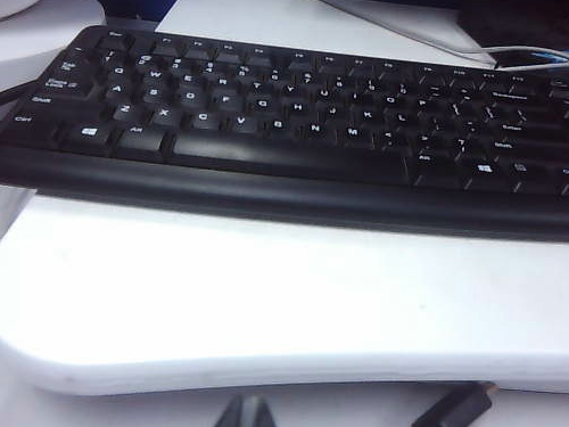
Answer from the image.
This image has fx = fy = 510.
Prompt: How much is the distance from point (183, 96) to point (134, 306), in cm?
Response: I get 12.8 centimetres.

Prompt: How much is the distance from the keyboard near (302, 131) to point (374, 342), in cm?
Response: I get 11.6 centimetres.

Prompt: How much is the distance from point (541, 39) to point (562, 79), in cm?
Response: I get 12.6 centimetres.

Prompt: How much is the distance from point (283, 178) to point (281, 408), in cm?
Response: I get 10.0 centimetres.

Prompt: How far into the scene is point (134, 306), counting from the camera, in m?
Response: It's roughly 0.199 metres from the lens.

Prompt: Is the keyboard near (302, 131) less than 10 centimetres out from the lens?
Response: No

